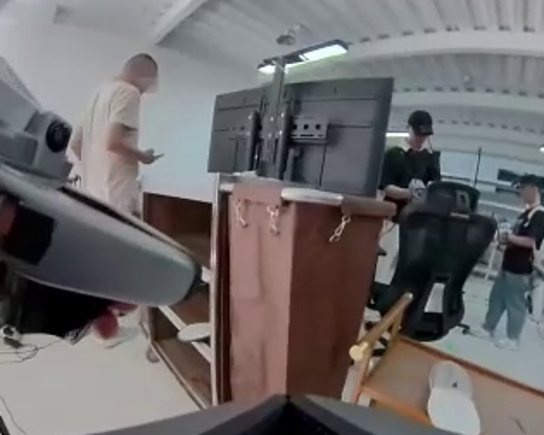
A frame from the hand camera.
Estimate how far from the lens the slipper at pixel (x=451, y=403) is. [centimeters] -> I'd say 39.4 cm.
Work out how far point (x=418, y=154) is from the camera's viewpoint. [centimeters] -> It's 163.8 cm away.
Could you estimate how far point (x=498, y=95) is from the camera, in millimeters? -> It's 2745 mm away.
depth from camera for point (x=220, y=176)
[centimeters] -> The camera is 63.5 cm from point (x=220, y=176).
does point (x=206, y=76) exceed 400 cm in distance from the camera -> No.
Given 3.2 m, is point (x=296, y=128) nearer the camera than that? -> Yes.
